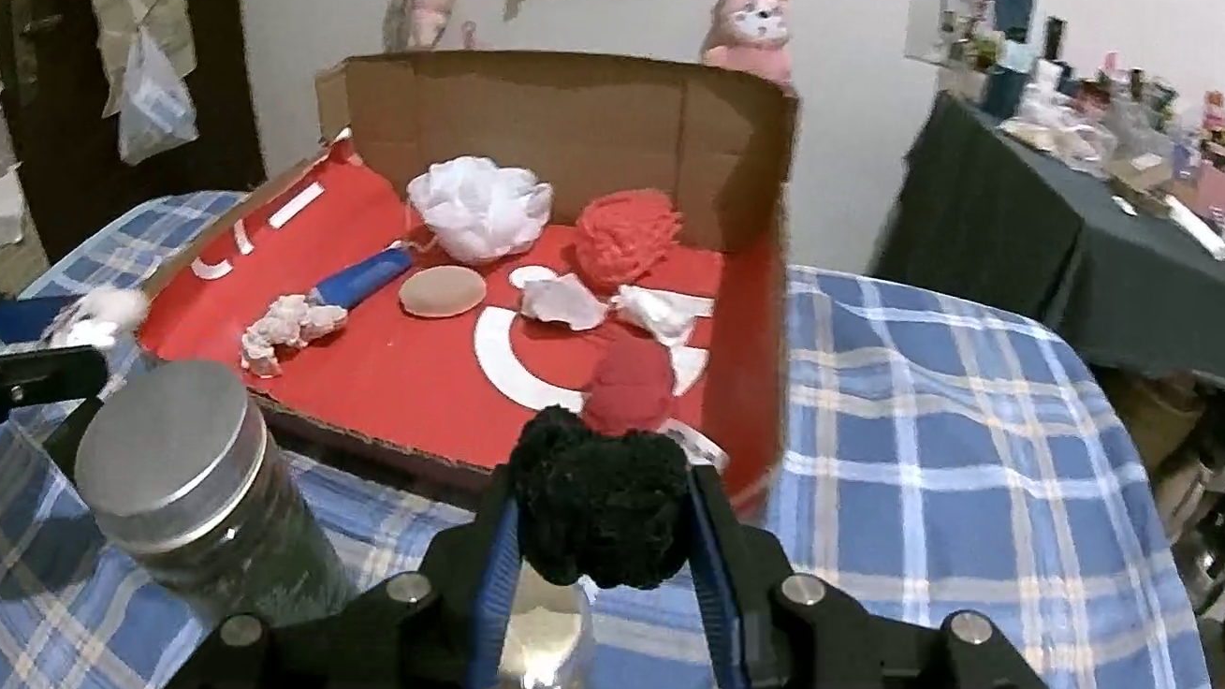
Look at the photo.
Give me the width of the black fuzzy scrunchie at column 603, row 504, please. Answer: About 3.4 cm
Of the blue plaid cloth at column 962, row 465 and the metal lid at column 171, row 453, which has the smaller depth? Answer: The metal lid
